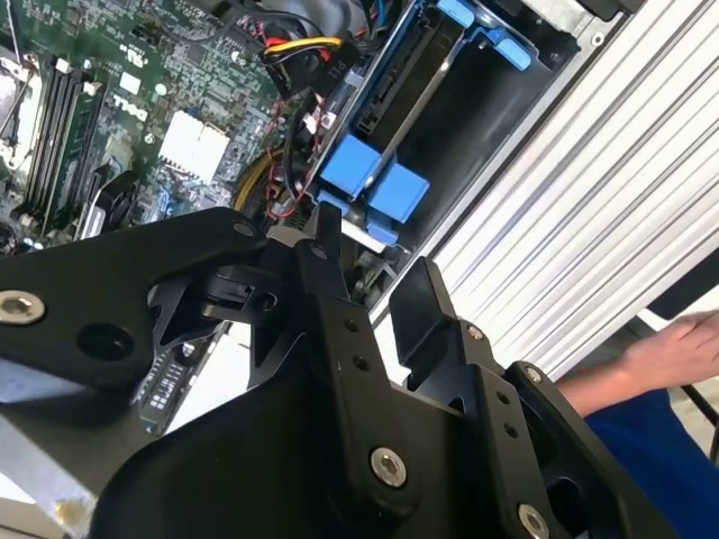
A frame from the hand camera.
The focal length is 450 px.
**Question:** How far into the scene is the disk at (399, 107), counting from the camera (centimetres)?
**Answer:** Depth: 21.3 cm.

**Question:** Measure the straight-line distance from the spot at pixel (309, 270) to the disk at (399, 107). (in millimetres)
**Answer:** Around 137 mm, point to point.

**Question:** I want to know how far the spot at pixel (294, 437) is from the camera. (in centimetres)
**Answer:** 7.0 cm, roughly.

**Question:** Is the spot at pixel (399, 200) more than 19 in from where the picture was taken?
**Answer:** Nope

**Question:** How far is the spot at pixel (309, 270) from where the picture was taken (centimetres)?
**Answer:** 10.5 cm, roughly.

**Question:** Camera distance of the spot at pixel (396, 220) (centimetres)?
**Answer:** It's roughly 24.4 cm from the lens.

